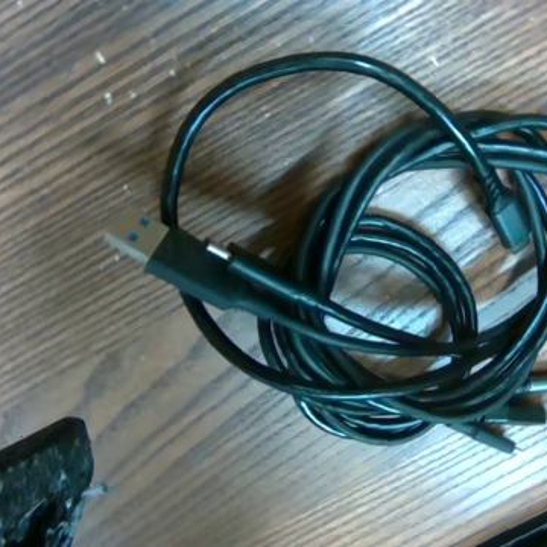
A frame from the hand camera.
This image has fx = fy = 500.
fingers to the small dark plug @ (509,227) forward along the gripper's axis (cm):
9
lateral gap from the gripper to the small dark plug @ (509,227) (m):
right 0.06
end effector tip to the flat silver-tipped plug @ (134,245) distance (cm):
8
